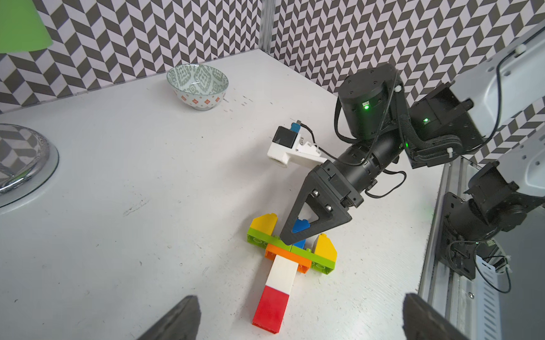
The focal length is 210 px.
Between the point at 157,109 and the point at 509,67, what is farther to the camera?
the point at 157,109

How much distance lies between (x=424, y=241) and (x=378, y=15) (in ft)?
1.857

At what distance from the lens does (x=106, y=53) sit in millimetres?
446

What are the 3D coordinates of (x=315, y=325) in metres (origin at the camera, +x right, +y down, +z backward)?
(0.055, 0.186, -0.257)

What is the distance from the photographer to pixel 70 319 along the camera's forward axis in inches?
8.87

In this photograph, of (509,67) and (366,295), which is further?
(366,295)

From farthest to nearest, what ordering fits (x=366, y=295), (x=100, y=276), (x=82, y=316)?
(x=366, y=295), (x=100, y=276), (x=82, y=316)

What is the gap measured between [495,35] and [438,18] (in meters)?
0.125

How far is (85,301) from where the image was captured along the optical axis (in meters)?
0.236

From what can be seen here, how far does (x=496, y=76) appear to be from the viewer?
0.197 metres

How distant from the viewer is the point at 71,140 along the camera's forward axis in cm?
36.7

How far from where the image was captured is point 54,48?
390 mm

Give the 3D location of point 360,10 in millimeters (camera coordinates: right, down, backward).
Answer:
(254, -427, -598)

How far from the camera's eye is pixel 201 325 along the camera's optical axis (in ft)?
0.784

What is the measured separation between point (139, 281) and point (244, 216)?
150 millimetres

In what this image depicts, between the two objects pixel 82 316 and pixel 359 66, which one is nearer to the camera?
pixel 82 316

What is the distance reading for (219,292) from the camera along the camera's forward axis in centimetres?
26.3

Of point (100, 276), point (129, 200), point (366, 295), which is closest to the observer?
point (100, 276)

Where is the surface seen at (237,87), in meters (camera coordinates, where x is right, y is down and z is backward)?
(-0.088, -0.203, -0.572)

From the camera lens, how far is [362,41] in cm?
62.8

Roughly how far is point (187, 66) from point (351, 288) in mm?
503

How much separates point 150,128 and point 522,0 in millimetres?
780

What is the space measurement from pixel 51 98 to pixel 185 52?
28.5 cm
